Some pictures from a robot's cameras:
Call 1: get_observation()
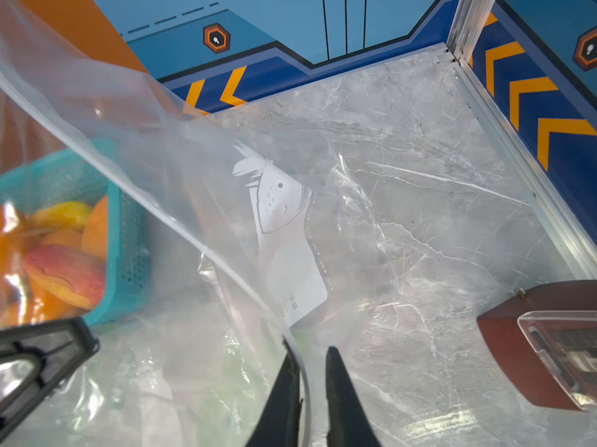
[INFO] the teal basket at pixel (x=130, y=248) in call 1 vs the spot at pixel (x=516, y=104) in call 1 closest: The teal basket at pixel (x=130, y=248) in call 1.
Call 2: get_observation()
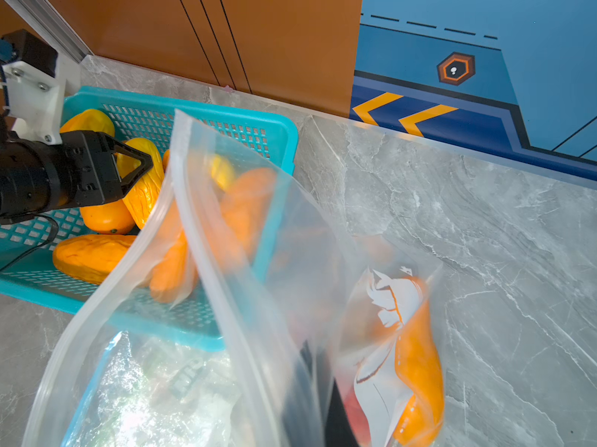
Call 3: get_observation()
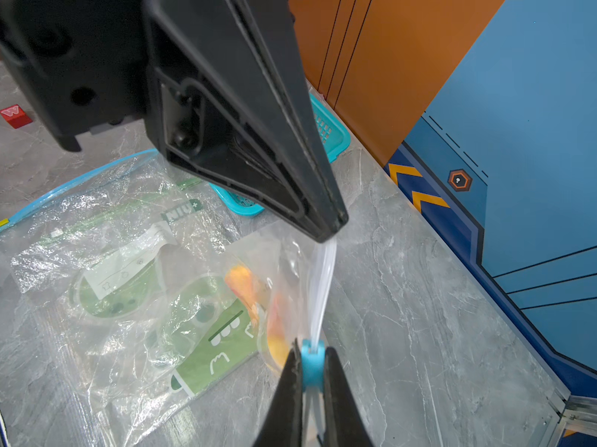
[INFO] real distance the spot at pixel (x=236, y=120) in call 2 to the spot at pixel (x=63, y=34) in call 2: 50.8 cm.
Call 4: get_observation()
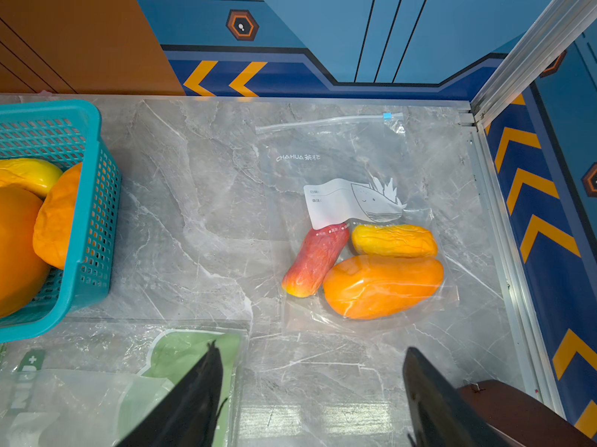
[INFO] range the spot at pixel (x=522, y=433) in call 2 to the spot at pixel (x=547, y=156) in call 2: 36.9 cm.
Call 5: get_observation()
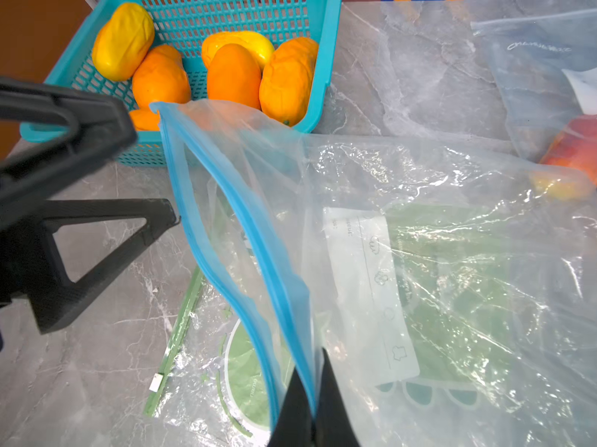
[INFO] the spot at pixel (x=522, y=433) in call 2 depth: 27.7 cm.
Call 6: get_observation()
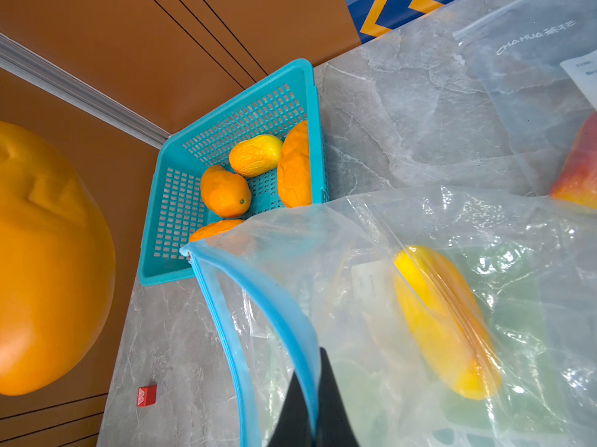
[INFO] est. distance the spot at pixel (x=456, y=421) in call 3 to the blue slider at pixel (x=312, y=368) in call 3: 48.5 cm.
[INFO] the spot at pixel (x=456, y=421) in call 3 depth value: 40.4 cm.
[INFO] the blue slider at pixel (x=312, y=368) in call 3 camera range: 8.4 cm.
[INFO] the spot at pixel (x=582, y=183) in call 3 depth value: 32.3 cm.
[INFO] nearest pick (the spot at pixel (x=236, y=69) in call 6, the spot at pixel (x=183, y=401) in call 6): The spot at pixel (x=183, y=401) in call 6.
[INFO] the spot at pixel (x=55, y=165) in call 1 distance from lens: 40.2 cm.
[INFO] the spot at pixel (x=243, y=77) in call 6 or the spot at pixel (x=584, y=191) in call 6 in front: The spot at pixel (x=584, y=191) in call 6.
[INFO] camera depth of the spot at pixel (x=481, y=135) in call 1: 38.6 cm.
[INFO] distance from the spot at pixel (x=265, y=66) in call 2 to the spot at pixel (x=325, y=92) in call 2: 11.3 cm.
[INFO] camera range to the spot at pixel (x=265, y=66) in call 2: 43.5 cm.
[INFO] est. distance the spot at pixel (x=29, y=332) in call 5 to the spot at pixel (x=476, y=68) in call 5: 65.9 cm.
